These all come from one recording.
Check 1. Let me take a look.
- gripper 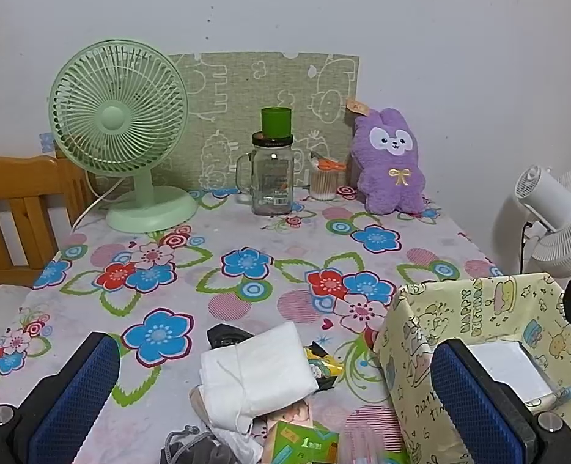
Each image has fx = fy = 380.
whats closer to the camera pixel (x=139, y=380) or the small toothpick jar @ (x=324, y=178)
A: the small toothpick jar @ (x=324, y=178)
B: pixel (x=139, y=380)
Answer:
B
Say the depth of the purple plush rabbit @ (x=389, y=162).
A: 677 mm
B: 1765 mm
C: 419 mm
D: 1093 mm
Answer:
A
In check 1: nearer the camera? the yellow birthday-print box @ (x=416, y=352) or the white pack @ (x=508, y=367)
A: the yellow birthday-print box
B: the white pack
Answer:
A
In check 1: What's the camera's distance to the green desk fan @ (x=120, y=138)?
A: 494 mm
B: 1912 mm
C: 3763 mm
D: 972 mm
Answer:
A
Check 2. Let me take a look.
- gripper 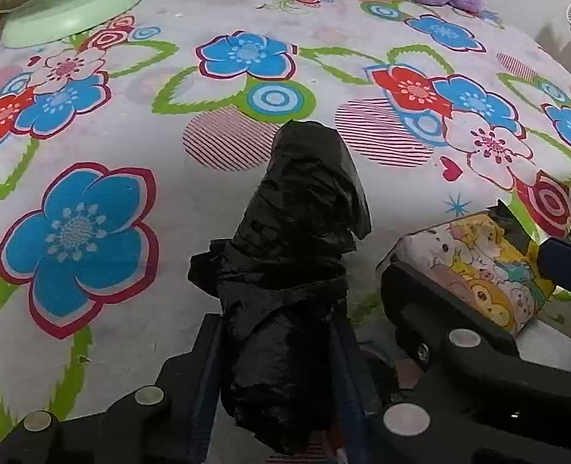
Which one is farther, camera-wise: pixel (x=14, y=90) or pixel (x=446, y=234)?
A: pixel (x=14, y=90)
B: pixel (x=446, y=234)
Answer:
A
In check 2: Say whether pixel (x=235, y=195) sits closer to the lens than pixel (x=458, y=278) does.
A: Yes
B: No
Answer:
B
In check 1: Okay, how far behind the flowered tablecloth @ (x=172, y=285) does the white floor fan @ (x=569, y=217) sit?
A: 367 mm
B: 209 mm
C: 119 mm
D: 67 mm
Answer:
B
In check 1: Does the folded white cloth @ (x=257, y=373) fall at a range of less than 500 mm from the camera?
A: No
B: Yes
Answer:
B
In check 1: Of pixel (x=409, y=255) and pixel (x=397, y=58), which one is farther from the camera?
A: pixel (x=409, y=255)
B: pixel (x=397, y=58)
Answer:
B
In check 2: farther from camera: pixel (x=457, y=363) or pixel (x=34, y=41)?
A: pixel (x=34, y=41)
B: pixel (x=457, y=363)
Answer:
A
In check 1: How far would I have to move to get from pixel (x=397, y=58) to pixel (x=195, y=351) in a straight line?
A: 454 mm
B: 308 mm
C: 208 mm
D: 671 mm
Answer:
D
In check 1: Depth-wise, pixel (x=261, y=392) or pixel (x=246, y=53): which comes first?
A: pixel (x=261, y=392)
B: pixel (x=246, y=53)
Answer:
A
